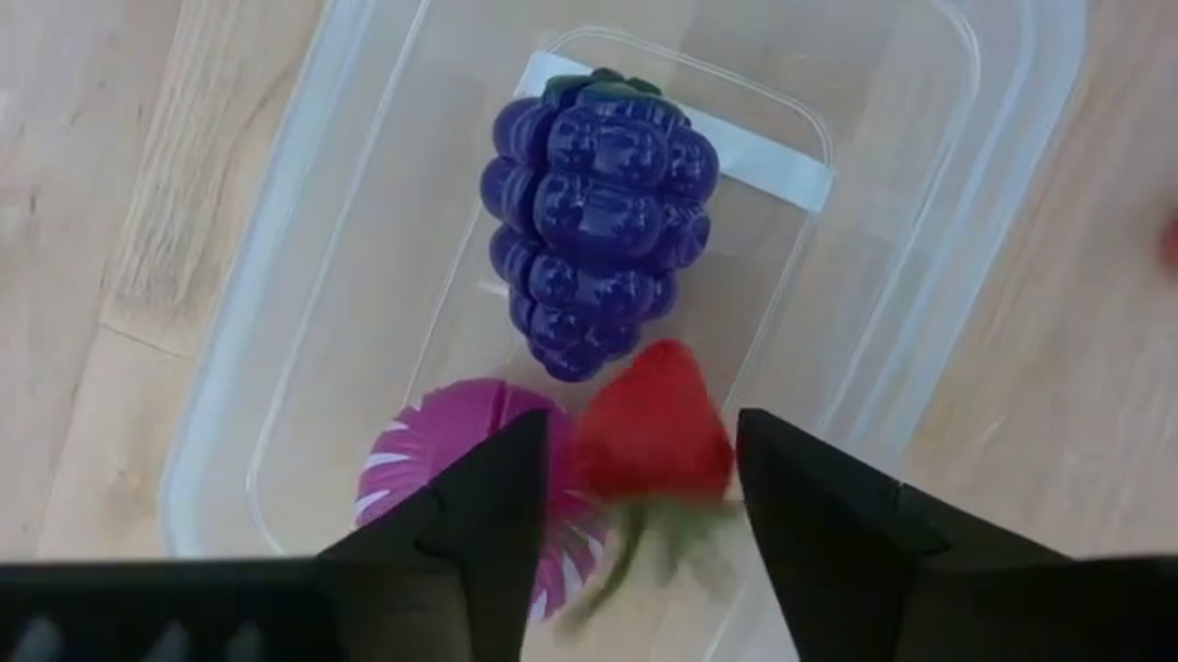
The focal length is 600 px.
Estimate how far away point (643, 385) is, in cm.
12.0
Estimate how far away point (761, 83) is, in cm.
14.6
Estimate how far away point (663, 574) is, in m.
0.16
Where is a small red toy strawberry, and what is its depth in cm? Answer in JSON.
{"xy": [648, 433], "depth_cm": 11.6}
